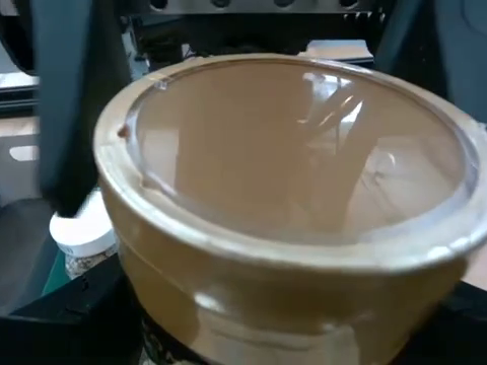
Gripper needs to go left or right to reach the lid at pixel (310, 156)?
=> right
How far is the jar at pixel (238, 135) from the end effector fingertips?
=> 47 mm
